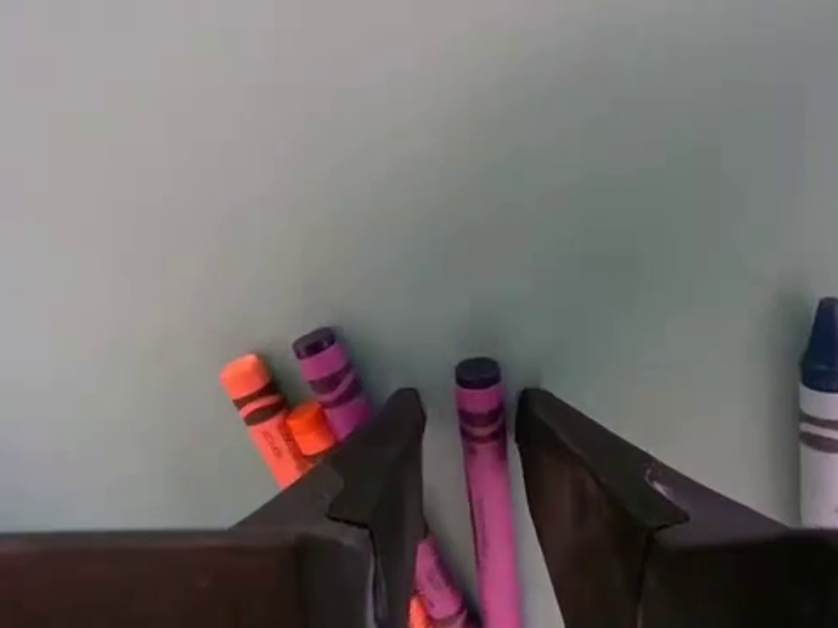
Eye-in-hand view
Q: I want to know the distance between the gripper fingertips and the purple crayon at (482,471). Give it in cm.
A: around 1.4 cm
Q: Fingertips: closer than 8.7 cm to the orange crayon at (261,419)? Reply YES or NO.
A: YES
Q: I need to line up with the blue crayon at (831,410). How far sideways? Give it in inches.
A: right by 2.2 in
